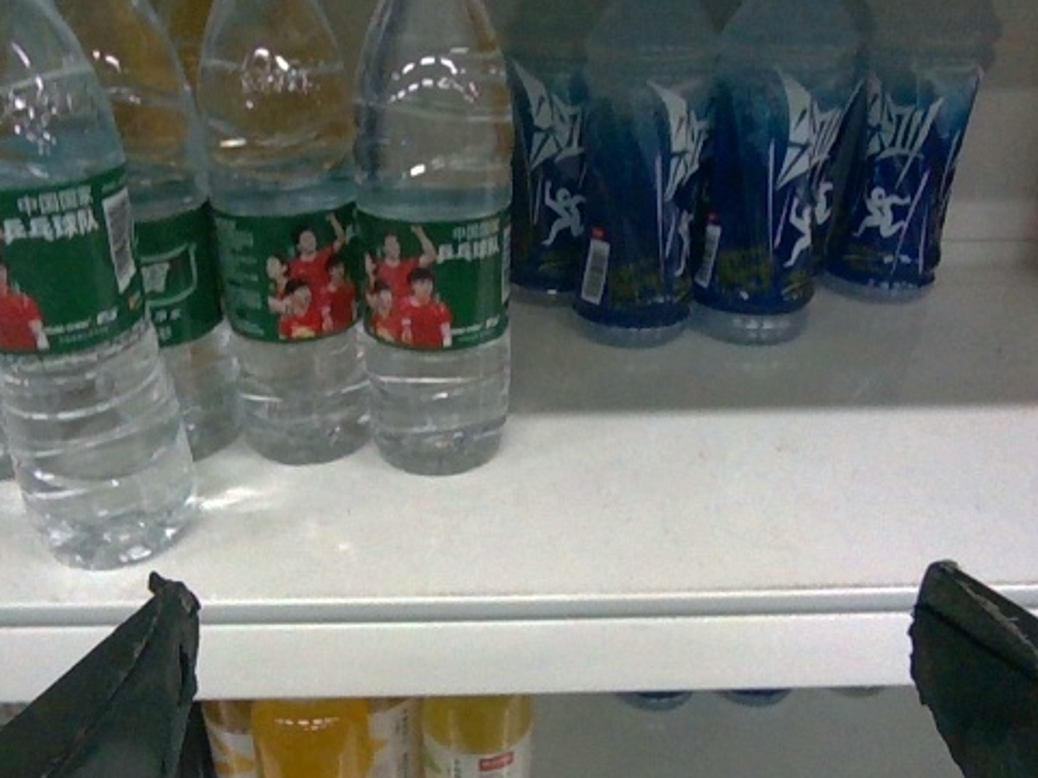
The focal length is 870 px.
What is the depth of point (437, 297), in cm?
33.4
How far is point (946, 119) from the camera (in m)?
0.485
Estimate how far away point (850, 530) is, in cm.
34.5
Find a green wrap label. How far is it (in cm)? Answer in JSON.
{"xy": [435, 275], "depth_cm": 33.0}
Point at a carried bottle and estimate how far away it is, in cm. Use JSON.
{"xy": [16, 141], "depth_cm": 25.1}
